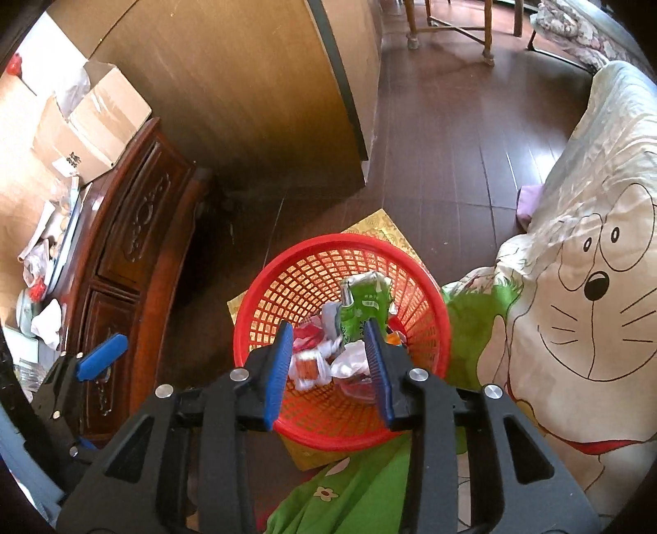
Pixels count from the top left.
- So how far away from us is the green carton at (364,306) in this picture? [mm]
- about 273 millimeters
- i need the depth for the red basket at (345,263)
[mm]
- about 279 millimeters
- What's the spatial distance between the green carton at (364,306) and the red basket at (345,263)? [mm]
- about 52 millimeters
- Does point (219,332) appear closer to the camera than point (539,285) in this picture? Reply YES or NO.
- NO
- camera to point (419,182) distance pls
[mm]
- about 633 millimeters
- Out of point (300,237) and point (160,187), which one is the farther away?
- point (300,237)
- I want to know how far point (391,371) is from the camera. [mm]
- about 81 millimeters
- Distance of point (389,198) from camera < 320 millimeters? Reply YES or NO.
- NO
